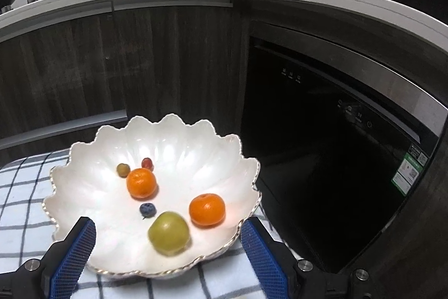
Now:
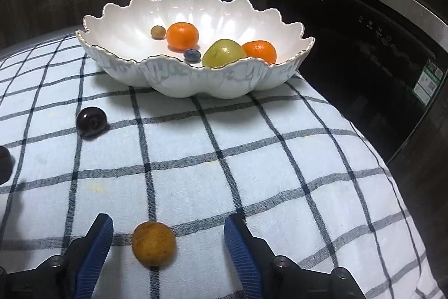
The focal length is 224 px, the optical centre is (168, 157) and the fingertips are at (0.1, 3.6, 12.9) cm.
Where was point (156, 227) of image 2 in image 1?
out of view
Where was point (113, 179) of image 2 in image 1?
out of view
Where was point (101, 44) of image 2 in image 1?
[67, 197]
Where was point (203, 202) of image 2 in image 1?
out of view
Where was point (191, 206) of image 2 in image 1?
out of view
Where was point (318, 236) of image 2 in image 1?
out of view
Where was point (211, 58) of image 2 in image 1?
[154, 236]
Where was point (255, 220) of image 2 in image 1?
out of view
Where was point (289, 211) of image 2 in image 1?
out of view
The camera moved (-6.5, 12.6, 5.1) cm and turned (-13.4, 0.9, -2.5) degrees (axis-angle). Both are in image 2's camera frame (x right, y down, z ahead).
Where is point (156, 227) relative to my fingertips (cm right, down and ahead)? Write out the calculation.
Same point in image 1: out of view, so can't triangulate
Depth ~ 12.0 cm
Right of the camera ~ -0.7 cm
Down from the camera ~ 3.9 cm
From the fingertips = (right, down, depth) - fingertips = (-0.7, 3.9, 12.0) - (0.1, 3.6, 12.9) = (-0.8, 0.3, -0.9) cm
Between the fingers? yes
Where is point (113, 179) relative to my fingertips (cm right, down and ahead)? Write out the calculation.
Same point in image 1: out of view, so can't triangulate
Depth ~ 16.6 cm
Right of the camera = (x - centre x) * depth / focal length = (113 - 168) * 16.6 / 224 = -4.1 cm
Down from the camera = (y - centre y) * depth / focal length = (179 - 157) * 16.6 / 224 = 1.6 cm
From the fingertips = (right, down, depth) - fingertips = (-4.1, 1.6, 16.6) - (0.1, 3.6, 12.9) = (-4.2, -2.0, 3.7) cm
Between the fingers? no
